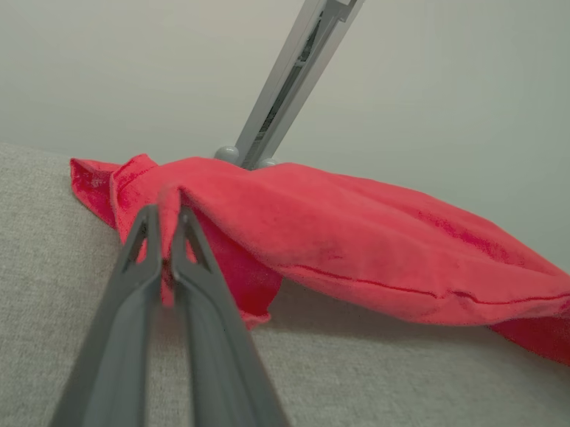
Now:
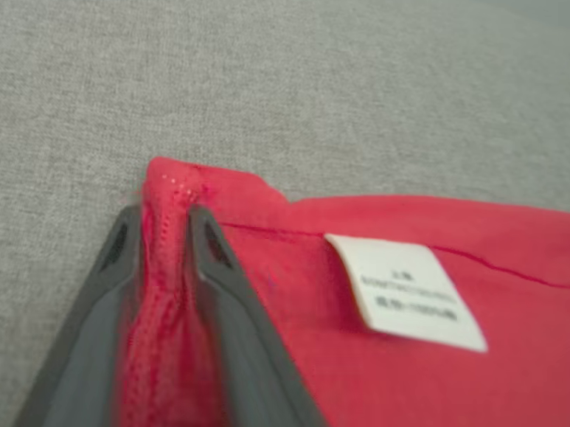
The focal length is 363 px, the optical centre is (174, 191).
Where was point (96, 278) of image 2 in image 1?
on the gripper
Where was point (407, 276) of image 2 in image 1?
out of view
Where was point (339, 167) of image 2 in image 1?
out of view
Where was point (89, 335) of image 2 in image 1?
on the gripper
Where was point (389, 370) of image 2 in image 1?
out of view
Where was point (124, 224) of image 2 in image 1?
on the gripper
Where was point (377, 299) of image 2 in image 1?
out of view
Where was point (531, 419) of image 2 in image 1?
out of view
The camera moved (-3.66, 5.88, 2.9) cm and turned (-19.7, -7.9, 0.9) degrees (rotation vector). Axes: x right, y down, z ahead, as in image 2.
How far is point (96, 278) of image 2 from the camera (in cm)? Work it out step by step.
In image 1: it moves with the camera, so can't triangulate
Depth ≈ 7.6 cm
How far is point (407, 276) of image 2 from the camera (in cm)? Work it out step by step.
In image 1: out of view, so can't triangulate
Depth ≈ 9.0 cm
